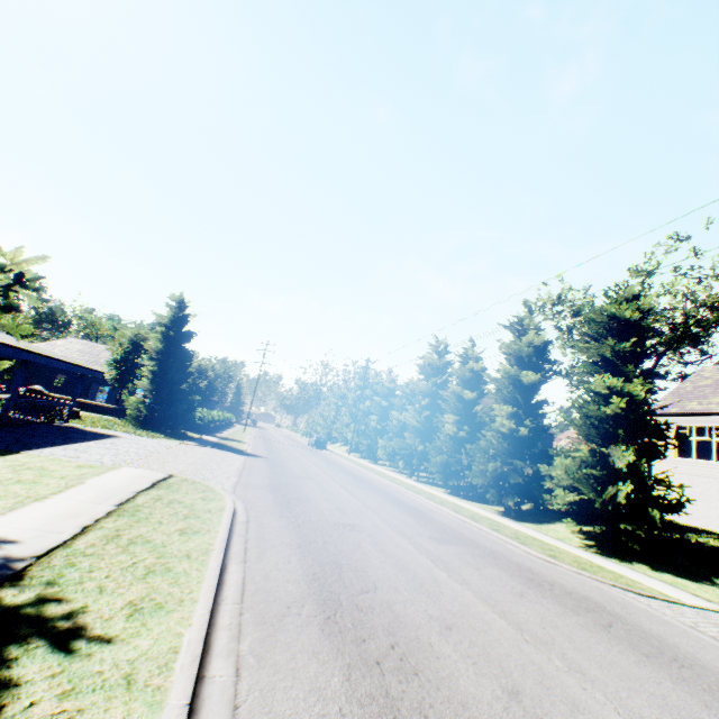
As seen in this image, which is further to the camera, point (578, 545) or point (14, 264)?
point (578, 545)

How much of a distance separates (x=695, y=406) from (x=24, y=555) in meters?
28.6

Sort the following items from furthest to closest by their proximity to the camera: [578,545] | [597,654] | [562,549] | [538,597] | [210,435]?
[210,435]
[578,545]
[562,549]
[538,597]
[597,654]

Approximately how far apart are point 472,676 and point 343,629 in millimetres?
1534

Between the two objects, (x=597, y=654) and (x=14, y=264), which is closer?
(x=597, y=654)

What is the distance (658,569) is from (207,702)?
14.8m

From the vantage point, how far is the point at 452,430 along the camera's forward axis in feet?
78.2

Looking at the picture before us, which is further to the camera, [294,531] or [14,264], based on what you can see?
[294,531]

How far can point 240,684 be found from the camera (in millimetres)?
3197

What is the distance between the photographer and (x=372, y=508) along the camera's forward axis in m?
12.8

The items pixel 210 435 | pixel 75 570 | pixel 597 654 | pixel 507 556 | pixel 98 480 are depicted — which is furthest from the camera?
pixel 210 435

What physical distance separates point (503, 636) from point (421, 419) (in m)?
24.6

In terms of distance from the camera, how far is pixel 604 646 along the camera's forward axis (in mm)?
5445

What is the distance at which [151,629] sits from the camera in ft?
11.5

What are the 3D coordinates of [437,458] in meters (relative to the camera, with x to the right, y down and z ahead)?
(5.07, 6.45, 23.33)

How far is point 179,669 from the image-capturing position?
3.06 m

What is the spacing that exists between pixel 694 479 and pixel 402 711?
24.4 m

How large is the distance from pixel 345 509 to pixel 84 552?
7.79 metres

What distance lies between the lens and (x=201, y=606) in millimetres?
4098

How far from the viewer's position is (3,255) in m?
6.42

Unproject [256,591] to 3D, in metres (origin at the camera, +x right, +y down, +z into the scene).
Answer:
(-1.42, 3.20, 4.96)

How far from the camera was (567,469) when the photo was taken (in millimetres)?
14133

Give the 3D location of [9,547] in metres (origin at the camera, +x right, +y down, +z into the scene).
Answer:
(-4.40, 2.37, 4.52)
